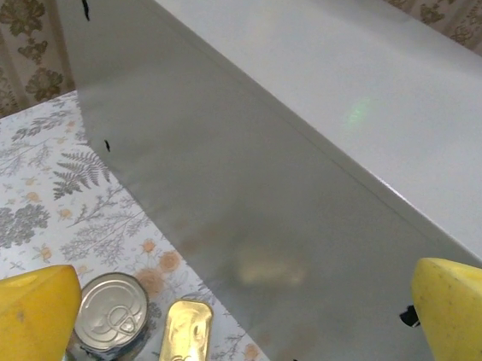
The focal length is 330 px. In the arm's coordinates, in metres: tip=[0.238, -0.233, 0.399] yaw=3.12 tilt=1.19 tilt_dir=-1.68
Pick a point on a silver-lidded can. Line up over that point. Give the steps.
Silver-lidded can: at (113, 313)
Going straight down, the gripper lands at: (226, 313)
Error right in the image ~ -0.077 m
Error up in the image ~ 0.065 m
Image right, in the arm's axes = (cos(yaw), sin(yaw)) = (cos(3.12), sin(3.12)) = (-1.000, 0.022)
Image up, in the arm's axes = (-sin(yaw), cos(yaw)) = (-0.022, -1.000)
Move = error right * image right + error up * image up = -0.077 * (-1.000, 0.022) + 0.065 * (-0.022, -1.000) = (0.076, -0.067) m
Target = tip + move = (0.238, -0.233) + (0.076, -0.067) = (0.314, -0.300) m
Distance to move = sqrt(0.076**2 + (-0.067)**2) = 0.101 m
Already lined up (within 0.02 m)? 0.101 >= 0.02, so no
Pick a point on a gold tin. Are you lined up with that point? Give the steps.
Gold tin: at (187, 331)
Going straight down, the gripper lands at: (226, 313)
Error right in the image ~ 0.001 m
Error up in the image ~ 0.067 m, after correcting for the viewing angle (in raw pixels, the point is below the landing spot)
Image right, in the arm's axes = (cos(yaw), sin(yaw)) = (cos(3.12), sin(3.12)) = (-1.000, 0.022)
Image up, in the arm's axes = (-sin(yaw), cos(yaw)) = (-0.022, -1.000)
Move = error right * image right + error up * image up = 0.001 * (-1.000, 0.022) + 0.067 * (-0.022, -1.000) = (-0.002, -0.067) m
Target = tip + move = (0.238, -0.233) + (-0.002, -0.067) = (0.236, -0.300) m
Distance to move = sqrt((-0.002)**2 + (-0.067)**2) = 0.067 m
Lined up (within 0.02 m)? 0.067 >= 0.02, so no
